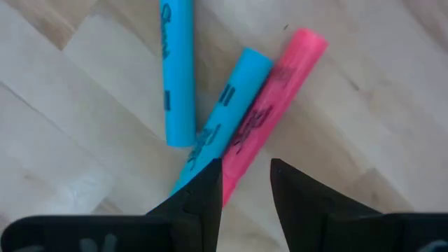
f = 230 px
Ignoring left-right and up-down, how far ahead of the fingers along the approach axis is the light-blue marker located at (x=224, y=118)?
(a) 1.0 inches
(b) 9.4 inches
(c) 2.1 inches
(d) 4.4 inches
(a)
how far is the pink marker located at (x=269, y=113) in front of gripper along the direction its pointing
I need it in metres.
0.025 metres
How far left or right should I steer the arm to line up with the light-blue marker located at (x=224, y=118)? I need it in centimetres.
Left: 1.1 centimetres
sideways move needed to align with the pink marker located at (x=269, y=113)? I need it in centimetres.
Right: 1.4 centimetres
